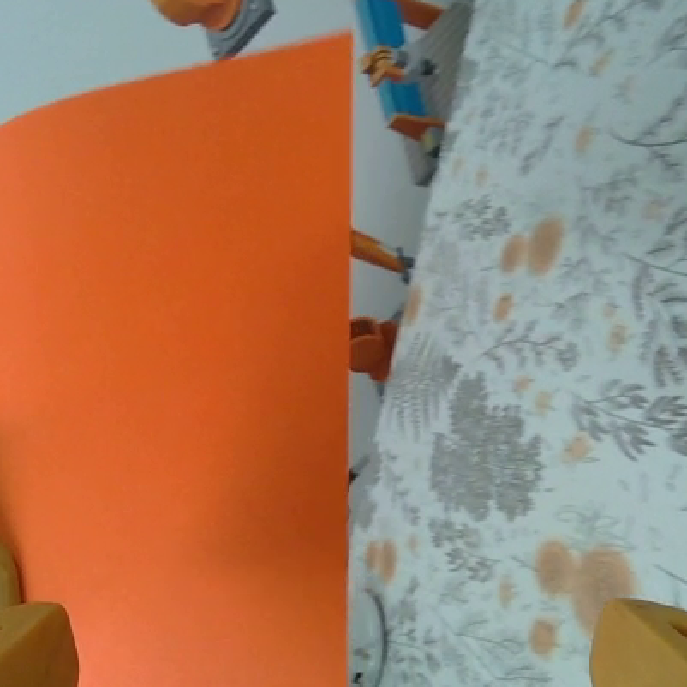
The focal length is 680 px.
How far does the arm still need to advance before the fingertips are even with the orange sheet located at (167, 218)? roughly 4.5cm
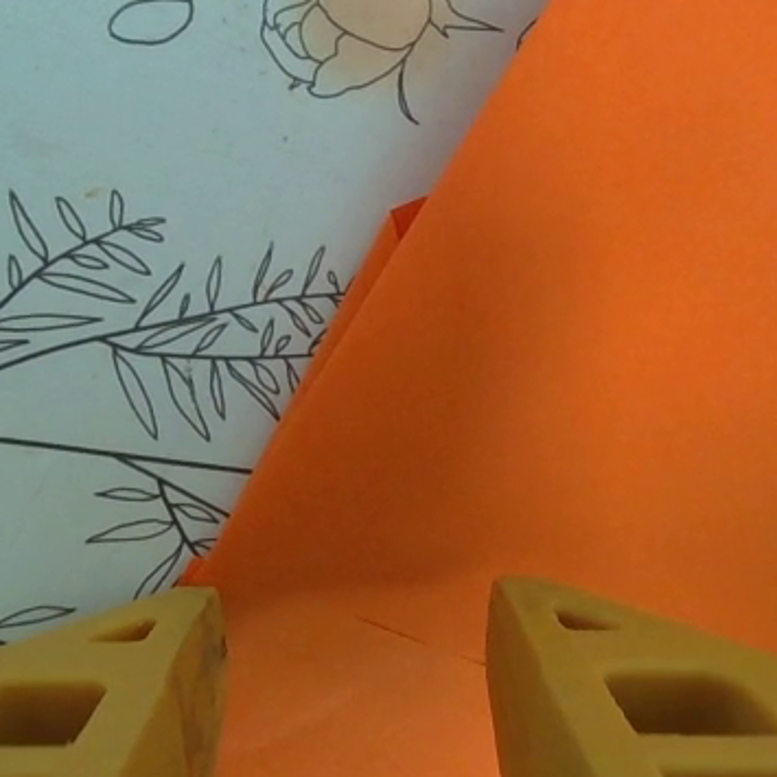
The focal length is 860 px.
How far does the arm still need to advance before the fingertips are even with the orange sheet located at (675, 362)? roughly 2.7cm
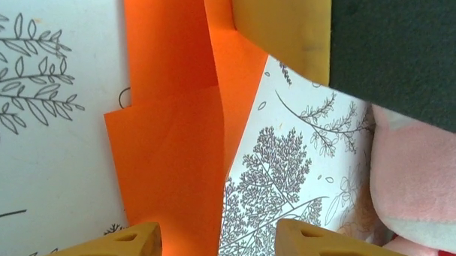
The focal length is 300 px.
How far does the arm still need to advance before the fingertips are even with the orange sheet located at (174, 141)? roughly 2.3cm
